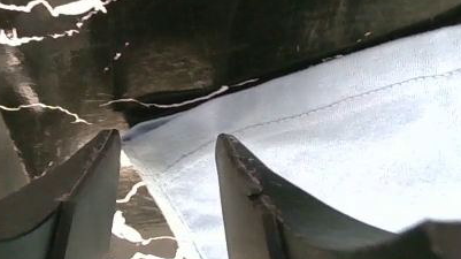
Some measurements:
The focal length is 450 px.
hand lateral shift for the cloth located at (402, 131)	right by 8.6 centimetres
the cloth located at (402, 131) axial distance ahead of gripper	1.2 centimetres
